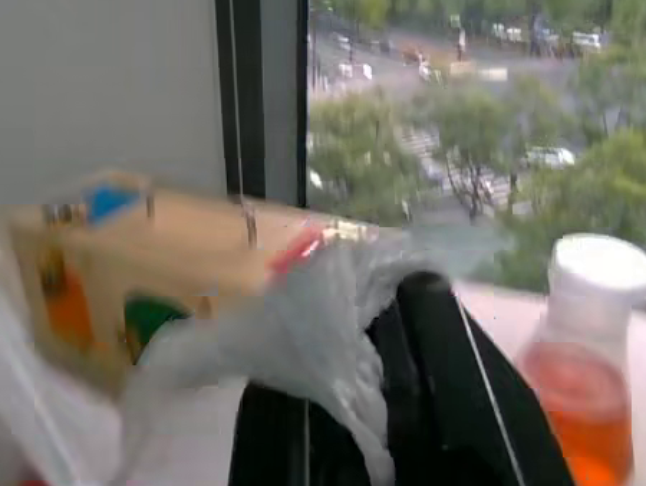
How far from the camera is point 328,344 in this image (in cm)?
6.6

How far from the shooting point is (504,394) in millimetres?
63

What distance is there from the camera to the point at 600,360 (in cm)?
29.5

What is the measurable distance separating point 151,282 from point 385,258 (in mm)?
293

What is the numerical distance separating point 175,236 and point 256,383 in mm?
309

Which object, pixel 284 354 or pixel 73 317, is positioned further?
pixel 73 317

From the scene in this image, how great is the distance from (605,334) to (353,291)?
261 mm

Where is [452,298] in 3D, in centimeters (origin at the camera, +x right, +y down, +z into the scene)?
(1.6, 0.7, 7.2)

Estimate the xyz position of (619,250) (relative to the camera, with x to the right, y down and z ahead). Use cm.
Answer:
(15.0, 0.4, 29.0)

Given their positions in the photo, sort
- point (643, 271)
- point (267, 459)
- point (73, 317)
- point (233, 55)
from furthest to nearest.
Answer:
point (233, 55) > point (73, 317) > point (643, 271) > point (267, 459)

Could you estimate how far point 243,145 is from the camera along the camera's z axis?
74.1 cm

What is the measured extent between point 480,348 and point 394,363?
10 mm

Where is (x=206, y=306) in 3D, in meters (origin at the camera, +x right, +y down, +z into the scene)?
(-0.069, 0.038, 0.334)

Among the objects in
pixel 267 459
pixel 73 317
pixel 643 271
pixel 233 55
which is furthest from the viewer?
pixel 233 55

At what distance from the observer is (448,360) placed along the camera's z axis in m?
0.064

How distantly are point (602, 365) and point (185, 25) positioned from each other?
66.4cm

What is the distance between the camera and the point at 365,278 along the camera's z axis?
73mm

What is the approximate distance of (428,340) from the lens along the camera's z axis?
0.215ft

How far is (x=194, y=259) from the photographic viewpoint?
0.338 metres

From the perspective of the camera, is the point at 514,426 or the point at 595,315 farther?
the point at 595,315

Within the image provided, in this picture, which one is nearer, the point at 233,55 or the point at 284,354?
the point at 284,354

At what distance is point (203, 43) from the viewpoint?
2.497 feet

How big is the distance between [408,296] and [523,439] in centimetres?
2.0
